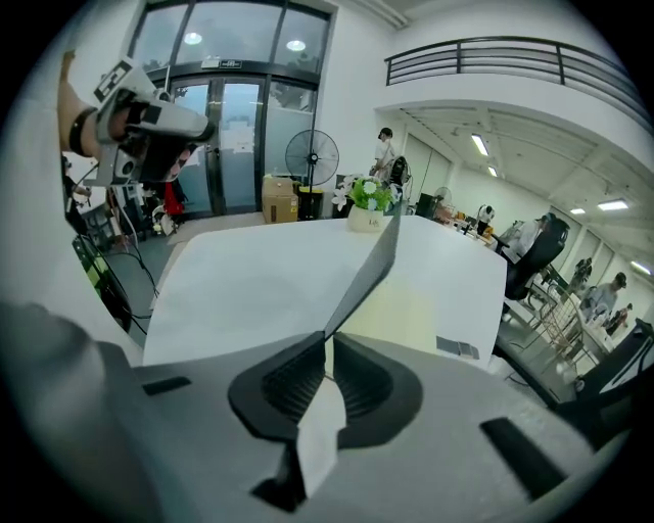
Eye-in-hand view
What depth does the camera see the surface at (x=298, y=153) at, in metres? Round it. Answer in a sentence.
From where the picture was taken, the surface at (x=298, y=153) is about 2.23 m away.
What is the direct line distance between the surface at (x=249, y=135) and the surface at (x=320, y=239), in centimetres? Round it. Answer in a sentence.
A string stretched from the surface at (x=249, y=135) to the surface at (x=320, y=239) would measure 298 cm.
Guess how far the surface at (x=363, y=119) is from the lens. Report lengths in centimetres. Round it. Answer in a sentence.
From the viewpoint of this photo, the surface at (x=363, y=119) is 244 cm away.
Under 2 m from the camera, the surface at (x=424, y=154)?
nope
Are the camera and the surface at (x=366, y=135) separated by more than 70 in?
yep
